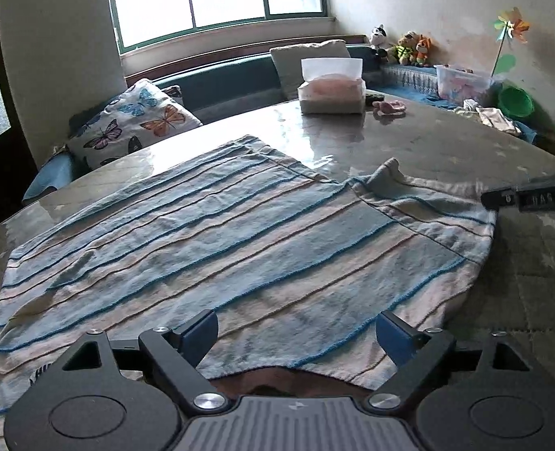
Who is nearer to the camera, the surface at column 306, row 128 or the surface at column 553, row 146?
surface at column 306, row 128

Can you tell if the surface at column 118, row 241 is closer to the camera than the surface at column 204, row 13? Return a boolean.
true

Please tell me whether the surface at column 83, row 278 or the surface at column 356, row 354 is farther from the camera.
surface at column 83, row 278

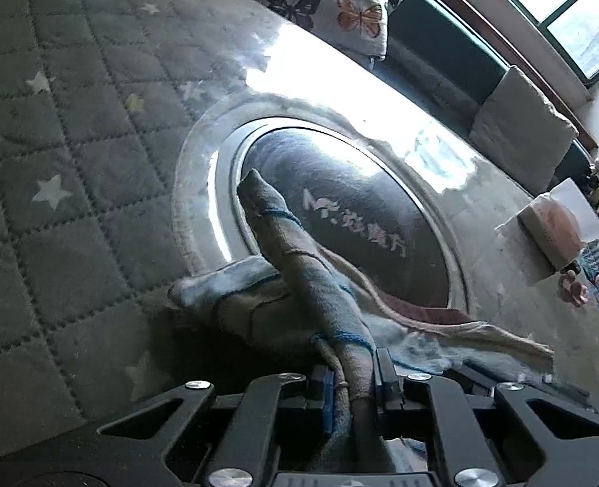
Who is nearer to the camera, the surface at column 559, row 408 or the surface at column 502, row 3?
surface at column 559, row 408

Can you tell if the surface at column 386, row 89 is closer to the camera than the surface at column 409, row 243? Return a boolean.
false

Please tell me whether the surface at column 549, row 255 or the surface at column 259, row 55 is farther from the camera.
surface at column 549, row 255

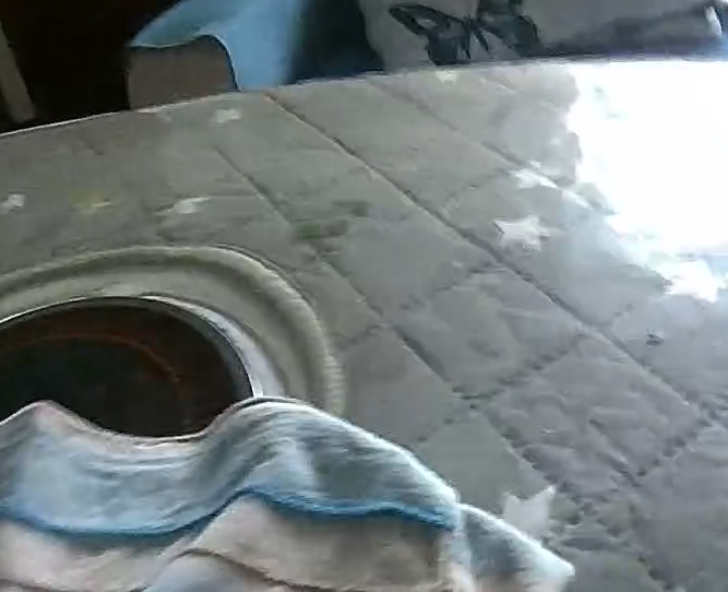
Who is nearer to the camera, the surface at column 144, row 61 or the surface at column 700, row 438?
surface at column 700, row 438

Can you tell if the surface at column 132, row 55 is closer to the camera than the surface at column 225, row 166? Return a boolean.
false

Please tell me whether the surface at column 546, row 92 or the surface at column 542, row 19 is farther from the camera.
surface at column 542, row 19

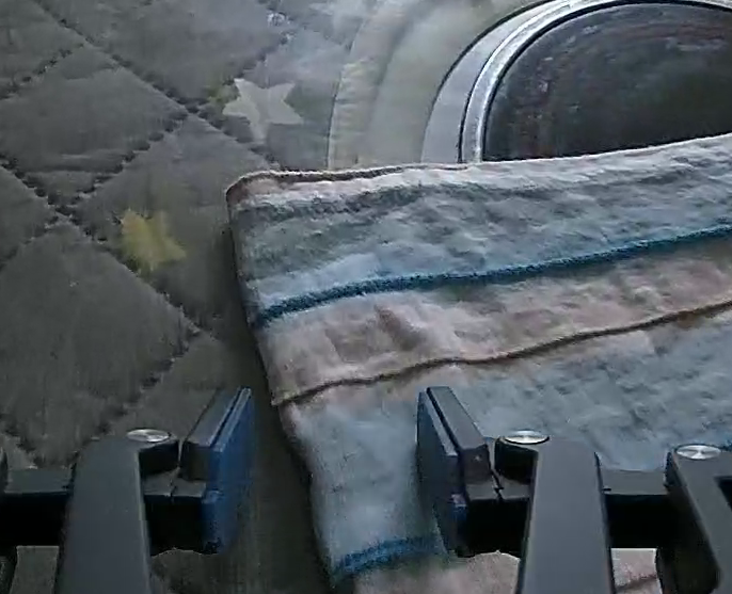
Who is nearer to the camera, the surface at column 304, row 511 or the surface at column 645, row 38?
surface at column 304, row 511

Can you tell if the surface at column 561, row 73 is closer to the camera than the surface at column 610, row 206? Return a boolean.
false

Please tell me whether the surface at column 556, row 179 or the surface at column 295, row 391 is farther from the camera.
surface at column 556, row 179

